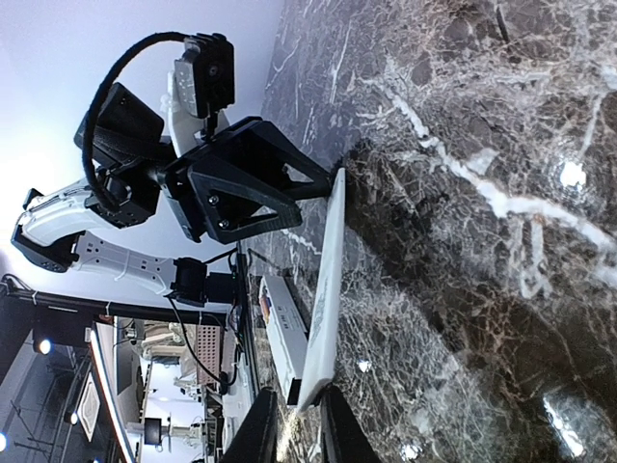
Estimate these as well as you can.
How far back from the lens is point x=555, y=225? approximately 2.6 in
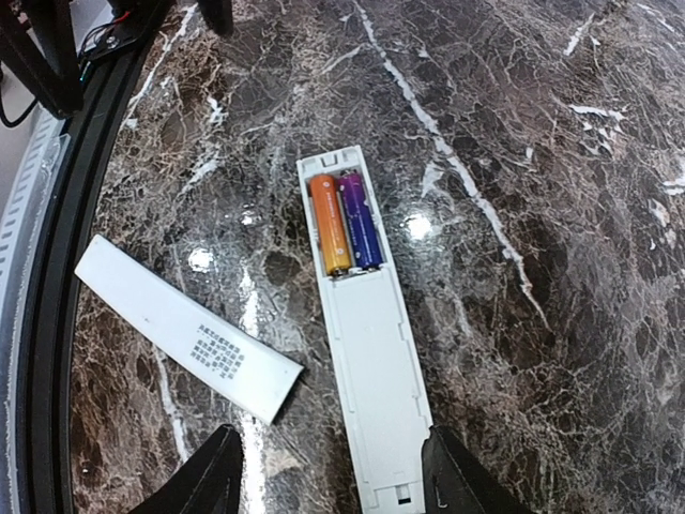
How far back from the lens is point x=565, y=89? approximately 6.9 in
